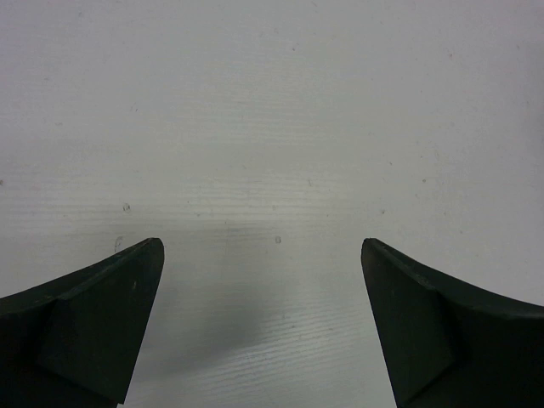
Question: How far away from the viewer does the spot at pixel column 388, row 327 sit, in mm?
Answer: Roughly 118 mm

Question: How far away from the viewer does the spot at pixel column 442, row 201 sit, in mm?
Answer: Roughly 249 mm

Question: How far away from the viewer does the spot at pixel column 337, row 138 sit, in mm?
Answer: Roughly 234 mm

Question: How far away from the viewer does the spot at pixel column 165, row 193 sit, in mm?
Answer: Roughly 190 mm

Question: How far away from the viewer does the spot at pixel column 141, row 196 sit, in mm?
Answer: Roughly 185 mm

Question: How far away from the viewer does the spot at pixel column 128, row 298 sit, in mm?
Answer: Roughly 115 mm

